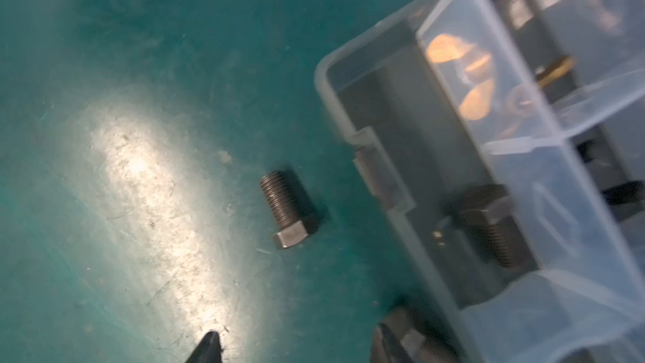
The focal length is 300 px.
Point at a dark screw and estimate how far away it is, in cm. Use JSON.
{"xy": [292, 234], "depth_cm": 16.2}
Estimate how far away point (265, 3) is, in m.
0.18
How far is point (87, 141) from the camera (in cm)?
19.3
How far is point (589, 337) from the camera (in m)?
0.12
